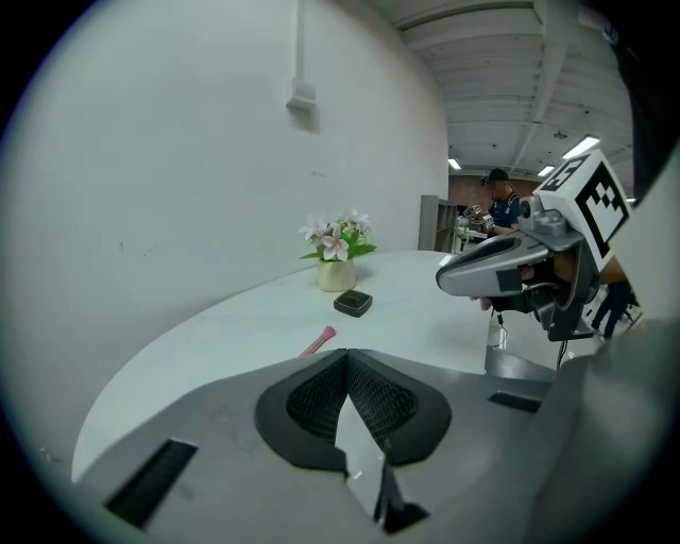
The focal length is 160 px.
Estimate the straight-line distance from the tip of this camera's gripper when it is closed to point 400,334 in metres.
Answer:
0.175

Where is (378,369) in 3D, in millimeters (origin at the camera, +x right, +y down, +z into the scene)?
(20, 53, 78)

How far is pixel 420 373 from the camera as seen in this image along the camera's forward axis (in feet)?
0.214

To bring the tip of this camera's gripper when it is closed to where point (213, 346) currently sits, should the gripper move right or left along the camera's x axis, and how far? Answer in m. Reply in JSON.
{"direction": "left", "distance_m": 0.239}

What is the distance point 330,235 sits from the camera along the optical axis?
0.344 meters

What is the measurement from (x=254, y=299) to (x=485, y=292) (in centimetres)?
44.2

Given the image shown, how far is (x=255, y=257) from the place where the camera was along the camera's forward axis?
1.389 feet

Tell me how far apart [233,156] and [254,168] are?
6.3 centimetres

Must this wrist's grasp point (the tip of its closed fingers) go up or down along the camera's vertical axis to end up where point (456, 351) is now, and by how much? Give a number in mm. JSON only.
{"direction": "down", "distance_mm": 68}

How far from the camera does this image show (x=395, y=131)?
2.298ft

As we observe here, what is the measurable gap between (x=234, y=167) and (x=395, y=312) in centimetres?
51.0

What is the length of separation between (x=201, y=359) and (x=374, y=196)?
2.685 ft

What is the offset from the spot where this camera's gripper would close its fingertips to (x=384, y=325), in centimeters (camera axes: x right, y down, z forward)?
(6.8, 4.3, 16.4)

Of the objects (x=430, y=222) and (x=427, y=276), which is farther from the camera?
(x=430, y=222)

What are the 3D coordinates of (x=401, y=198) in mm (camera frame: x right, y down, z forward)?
(358, -442, 884)

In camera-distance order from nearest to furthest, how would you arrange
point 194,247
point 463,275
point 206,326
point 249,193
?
point 463,275 → point 206,326 → point 194,247 → point 249,193

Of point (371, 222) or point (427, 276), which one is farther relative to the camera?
point (371, 222)

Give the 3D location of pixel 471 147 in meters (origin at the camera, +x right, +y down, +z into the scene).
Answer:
(3.529, -3.397, 2.985)

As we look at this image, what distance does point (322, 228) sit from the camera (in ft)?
1.139

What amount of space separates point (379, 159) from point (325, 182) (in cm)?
36.6

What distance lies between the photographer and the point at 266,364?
20.5 cm

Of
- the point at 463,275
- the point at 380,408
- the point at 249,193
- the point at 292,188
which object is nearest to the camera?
the point at 380,408

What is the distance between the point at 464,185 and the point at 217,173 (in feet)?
20.013

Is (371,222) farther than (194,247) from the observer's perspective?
Yes

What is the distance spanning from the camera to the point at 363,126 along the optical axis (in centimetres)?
55.0

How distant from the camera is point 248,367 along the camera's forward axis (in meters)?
0.199

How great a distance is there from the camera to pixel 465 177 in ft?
12.712
